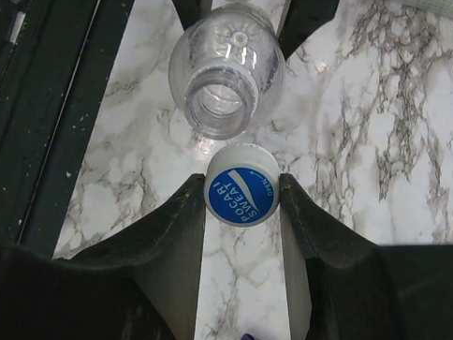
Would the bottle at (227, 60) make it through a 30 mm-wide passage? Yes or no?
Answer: no
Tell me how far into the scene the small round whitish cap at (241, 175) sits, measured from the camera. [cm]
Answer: approx. 13.2 cm
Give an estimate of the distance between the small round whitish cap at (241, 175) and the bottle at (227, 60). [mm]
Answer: approx. 51 mm
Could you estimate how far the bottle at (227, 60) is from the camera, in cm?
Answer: approx. 15.4 cm
